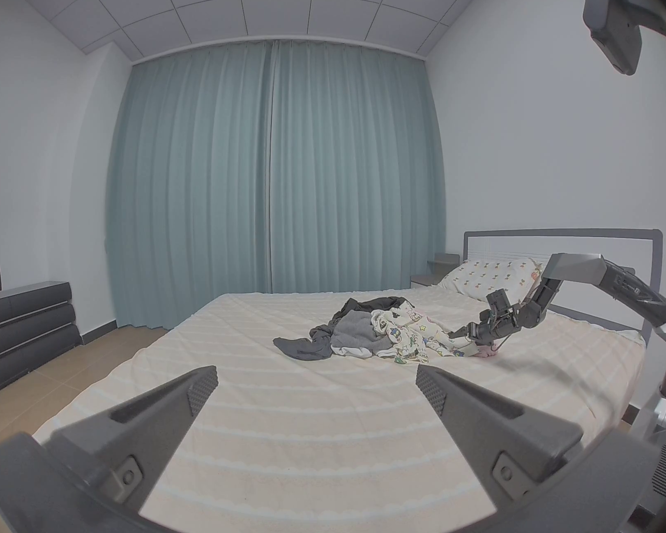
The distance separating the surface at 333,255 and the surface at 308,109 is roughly 4.4 ft.
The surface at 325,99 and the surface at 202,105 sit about 3.7 ft from each other.
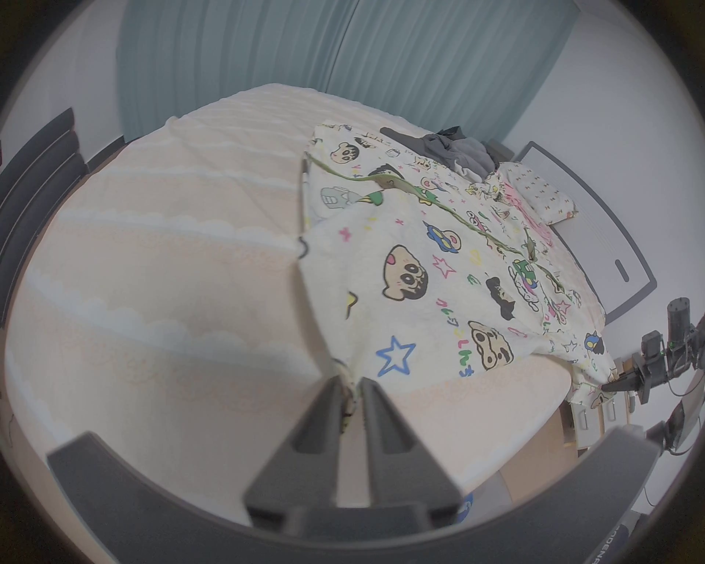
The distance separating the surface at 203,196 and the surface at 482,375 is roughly 0.8 ft.
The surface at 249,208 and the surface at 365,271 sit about 0.3 ft from each other.
